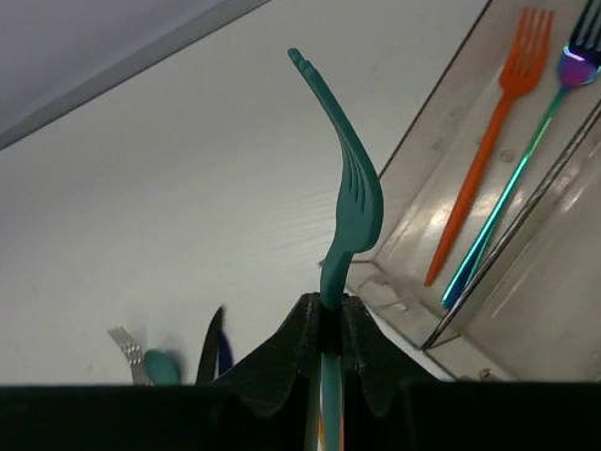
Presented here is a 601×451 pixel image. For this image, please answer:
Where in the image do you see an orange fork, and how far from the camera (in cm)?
[490, 149], 29.2 cm

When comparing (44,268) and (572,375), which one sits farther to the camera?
(44,268)

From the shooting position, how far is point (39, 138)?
594 mm

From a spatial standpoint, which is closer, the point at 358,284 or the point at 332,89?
the point at 358,284

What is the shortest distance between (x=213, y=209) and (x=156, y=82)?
15.1cm

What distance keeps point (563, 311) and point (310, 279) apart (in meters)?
0.18

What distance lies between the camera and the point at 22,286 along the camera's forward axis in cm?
59.5

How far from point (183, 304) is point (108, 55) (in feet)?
0.93

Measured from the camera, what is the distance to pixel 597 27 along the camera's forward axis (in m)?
0.26

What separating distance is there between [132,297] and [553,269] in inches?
14.95

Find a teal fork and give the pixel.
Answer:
(347, 180)

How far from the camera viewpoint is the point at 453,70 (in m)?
0.27

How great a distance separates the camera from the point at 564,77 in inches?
10.63

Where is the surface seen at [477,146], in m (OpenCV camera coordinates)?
(0.112, -0.050, 0.301)

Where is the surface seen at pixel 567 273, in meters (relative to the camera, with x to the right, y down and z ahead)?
(0.155, 0.028, 0.268)

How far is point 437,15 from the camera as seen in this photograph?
1.067 ft

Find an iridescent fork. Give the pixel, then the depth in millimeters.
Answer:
(533, 143), 280 millimeters

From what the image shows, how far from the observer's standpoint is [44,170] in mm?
585

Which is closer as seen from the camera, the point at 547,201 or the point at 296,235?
the point at 547,201

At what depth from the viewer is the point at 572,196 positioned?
0.882 feet
